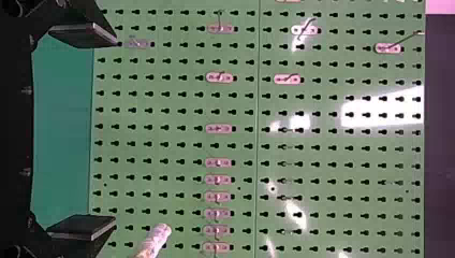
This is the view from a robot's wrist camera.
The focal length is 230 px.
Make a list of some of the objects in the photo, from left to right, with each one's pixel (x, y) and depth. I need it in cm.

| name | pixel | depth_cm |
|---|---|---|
| pink pegboard hook | [210, 162] | 68.7 |
| green metal pegboard | [287, 118] | 68.9 |

